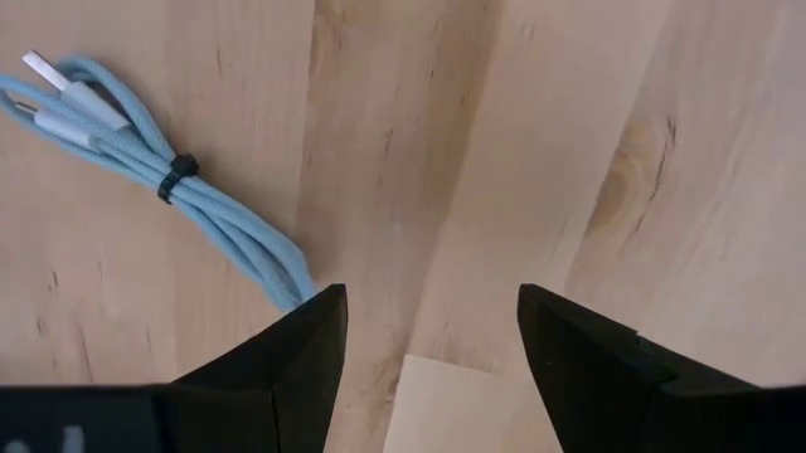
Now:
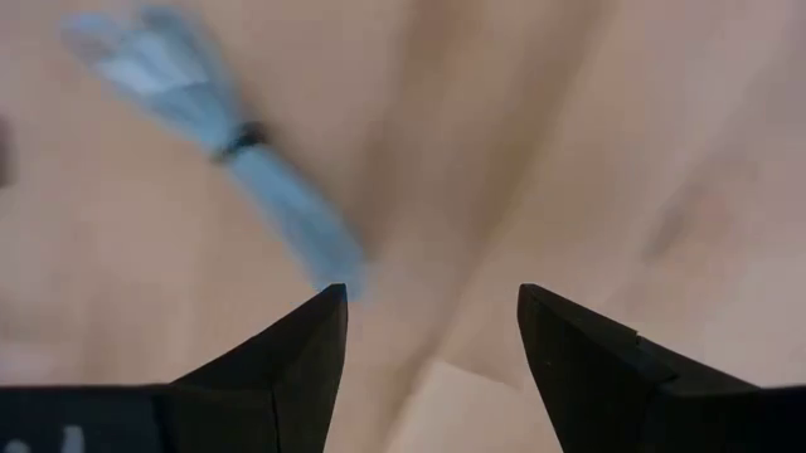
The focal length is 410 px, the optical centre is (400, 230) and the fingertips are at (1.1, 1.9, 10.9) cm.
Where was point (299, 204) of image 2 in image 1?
[243, 226]
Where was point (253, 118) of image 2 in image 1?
[179, 153]
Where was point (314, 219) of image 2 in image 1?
[260, 238]
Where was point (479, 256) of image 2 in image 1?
[430, 248]
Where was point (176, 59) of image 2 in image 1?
[97, 105]
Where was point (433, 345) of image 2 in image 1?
[404, 338]
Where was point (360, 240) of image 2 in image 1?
[310, 250]
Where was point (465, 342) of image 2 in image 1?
[433, 333]
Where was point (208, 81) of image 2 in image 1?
[129, 123]
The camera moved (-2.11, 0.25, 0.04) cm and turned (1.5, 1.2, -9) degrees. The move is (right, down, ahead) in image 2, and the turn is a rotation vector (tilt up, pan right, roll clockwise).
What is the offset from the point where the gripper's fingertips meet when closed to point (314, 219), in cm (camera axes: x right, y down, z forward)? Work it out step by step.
Same point in image 1: (260, 238)
Lens distortion: small
Without the rotation = (260, 238) rotated by (-1.5, -1.2, 9) degrees = (250, 226)
Parallax in x = 250 − 314 = -64 px
Pixels from centre = 250 − 400 = -150 px
Depth = (focal length × move right − pixels from centre × move ahead) / parallax = (410 × (-2.11) − (-150) × 0.04) / (-64) = (-865.1 − (-6)) / (-64) = -859.1 / (-64) = 13.4 cm
Right of the camera = (x − centre x) × depth / focal length = (314 − 400) × 13.4 / 410 = -2.8 cm
Down from the camera = (y − centre y) × depth / focal length = (219 − 230) × 13.4 / 410 = -0.4 cm
Offset = (right, down, depth) − fingertips = (-2.8, -0.4, 13.4) − (1.1, 1.9, 10.9) = (-3.9, -2.3, 2.5) cm
Would the fingertips close on that exact spot? no
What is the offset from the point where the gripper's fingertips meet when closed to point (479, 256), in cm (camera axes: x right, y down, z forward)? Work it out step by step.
Same point in image 1: (430, 248)
Lens distortion: small
Without the rotation = (430, 248) rotated by (-1.5, -1.2, 9) degrees = (417, 263)
Parallax in x = 417 − 479 = -62 px
Pixels from centre = 417 − 400 = 17 px
Depth = (focal length × move right − pixels from centre × move ahead) / parallax = (410 × (-2.11) − 17 × 0.04) / (-62) = (-865.1 − 0.68) / (-62) = -865.78 / (-62) = 14.0 cm
Right of the camera = (x − centre x) × depth / focal length = (479 − 400) × 14.0 / 410 = 2.7 cm
Down from the camera = (y − centre y) × depth / focal length = (256 − 230) × 14.0 / 410 = 0.9 cm
Offset = (right, down, depth) − fingertips = (2.7, 0.9, 14.0) − (1.1, 1.9, 10.9) = (1.6, -1.0, 3.1) cm
Would the fingertips close on that exact spot? no
